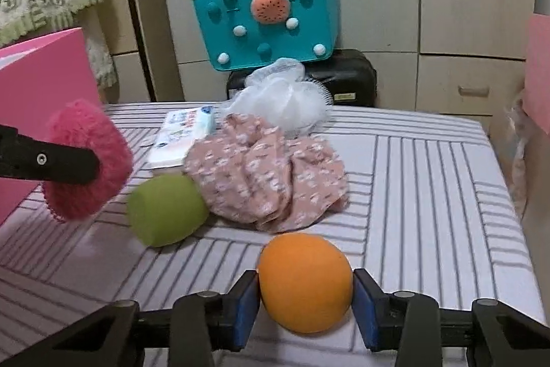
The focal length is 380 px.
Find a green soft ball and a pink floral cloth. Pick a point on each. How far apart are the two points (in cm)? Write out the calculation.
Green soft ball: at (166, 209), depth ~ 19.6 cm
Pink floral cloth: at (268, 179), depth ~ 19.9 cm
Difference across the image ~ 5.8 cm
Depth difference = 19.9 - 19.6 = 0.3 cm
Total distance = sqrt(difference across the image**2 + depth difference**2) = sqrt(5.8**2 + 0.3**2) = 5.8 cm
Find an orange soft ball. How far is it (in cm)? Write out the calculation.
Position in the image: (304, 276)
Edge pixels: (260, 286), (351, 279)
Apparent span = sqrt((351 - 260)**2 + (286 - 279)**2) = 91 px
True span ~ 3.5 cm
Depth = focal length * true span / apparent span = 380 * 3.5 / 91 = 14.6 cm
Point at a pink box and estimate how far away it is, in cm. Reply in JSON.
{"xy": [19, 85], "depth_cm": 24.3}
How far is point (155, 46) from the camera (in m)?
1.18
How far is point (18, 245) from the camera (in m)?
0.22
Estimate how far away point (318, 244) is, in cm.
14.3
